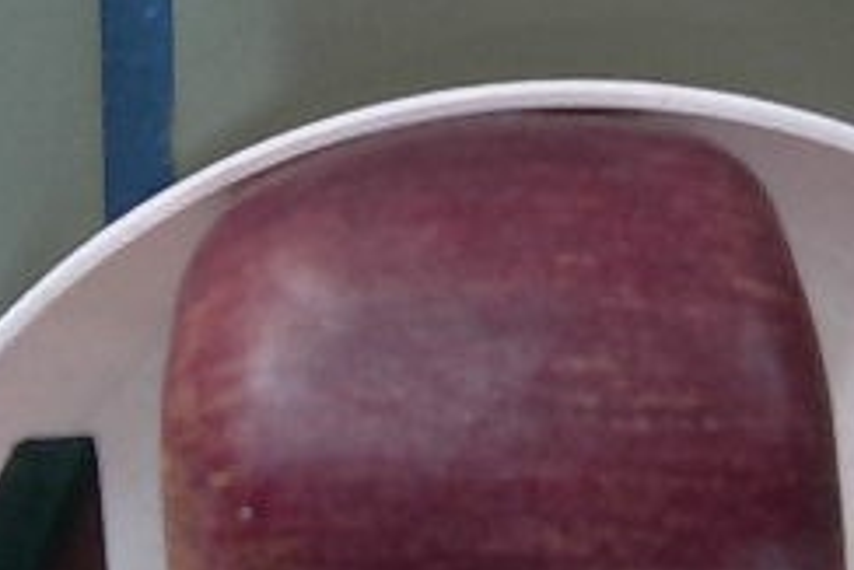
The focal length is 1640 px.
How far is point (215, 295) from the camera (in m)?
0.16
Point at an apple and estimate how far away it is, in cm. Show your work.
Location: (498, 452)
Edges: (166, 500), (832, 448)
Apparent size = √((832 − 166)² + (500 − 448)²) = 668 px
Real size ≈ 6.3 cm
Depth = focal length × real size / apparent size = 1640 × 6.3 / 668 = 15.5 cm
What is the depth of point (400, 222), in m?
0.16
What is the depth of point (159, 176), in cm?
22.4
